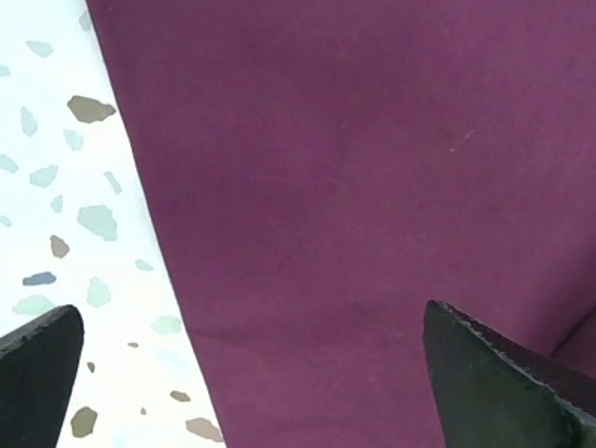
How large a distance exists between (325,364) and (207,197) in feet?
0.319

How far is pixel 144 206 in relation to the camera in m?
0.251

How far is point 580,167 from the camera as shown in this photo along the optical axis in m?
0.241

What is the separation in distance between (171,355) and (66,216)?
81 millimetres

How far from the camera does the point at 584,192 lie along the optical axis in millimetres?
245

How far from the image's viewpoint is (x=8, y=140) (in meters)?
0.242

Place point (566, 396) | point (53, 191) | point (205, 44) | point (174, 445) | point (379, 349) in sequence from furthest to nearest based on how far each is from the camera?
point (174, 445) → point (379, 349) → point (53, 191) → point (205, 44) → point (566, 396)

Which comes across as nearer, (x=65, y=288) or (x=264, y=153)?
(x=264, y=153)

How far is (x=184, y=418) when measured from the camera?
0.950 feet

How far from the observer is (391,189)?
0.805ft

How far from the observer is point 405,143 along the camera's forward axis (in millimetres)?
239

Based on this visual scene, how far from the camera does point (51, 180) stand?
248 millimetres

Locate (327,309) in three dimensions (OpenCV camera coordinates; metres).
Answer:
(0.013, 0.038, 0.266)

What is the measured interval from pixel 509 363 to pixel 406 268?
0.155m

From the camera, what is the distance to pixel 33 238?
0.257m

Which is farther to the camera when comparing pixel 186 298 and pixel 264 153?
pixel 186 298

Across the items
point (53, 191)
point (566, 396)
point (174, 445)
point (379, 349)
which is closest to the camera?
point (566, 396)

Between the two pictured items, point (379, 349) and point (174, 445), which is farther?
point (174, 445)

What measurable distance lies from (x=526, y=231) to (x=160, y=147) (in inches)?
6.26

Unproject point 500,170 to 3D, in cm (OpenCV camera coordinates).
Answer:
(8.4, -2.2, 24.2)

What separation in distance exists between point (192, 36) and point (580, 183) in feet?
0.555

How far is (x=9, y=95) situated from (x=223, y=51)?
9.1 centimetres

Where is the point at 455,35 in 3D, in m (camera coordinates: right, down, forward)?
(0.061, -0.073, 0.224)
